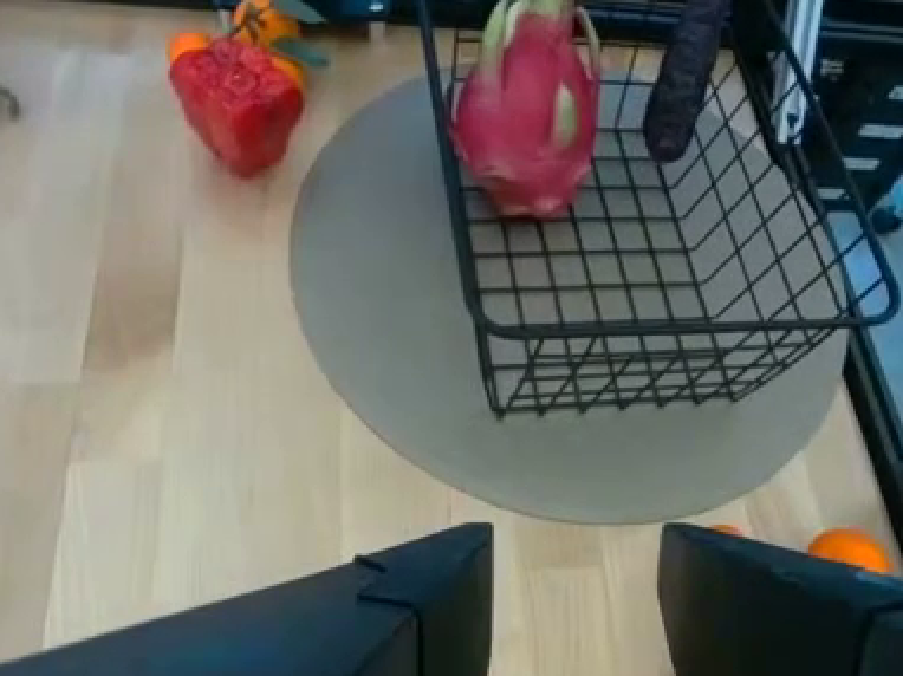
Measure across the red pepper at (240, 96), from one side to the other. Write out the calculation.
Real size ≈ 6.2 cm
Opposite edges: (201, 136), (273, 64)
Size in pixels = √((273 − 201)² + (136 − 64)²) = 102 px
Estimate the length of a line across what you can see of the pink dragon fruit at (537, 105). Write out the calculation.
Real size ≈ 8.4 cm
Opposite edges: (456, 99), (595, 110)
Size in pixels = √((595 − 456)² + (110 − 99)²) = 139 px
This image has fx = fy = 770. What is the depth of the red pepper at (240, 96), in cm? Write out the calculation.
Depth = focal length × real size / size in pixels = 770 × 6.2 / 102 = 46.8 cm
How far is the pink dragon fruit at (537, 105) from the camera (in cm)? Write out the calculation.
Depth = focal length × real size / size in pixels = 770 × 8.4 / 139 = 46.5 cm
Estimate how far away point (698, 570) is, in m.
0.092
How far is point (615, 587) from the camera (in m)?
0.424
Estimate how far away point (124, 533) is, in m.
0.391
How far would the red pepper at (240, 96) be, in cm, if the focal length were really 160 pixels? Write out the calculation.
Depth = focal length × real size / size in pixels = 160 × 6.2 / 102 = 9.7 cm
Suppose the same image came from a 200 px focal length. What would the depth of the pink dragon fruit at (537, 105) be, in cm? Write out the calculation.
Depth = focal length × real size / size in pixels = 200 × 8.4 / 139 = 12.1 cm
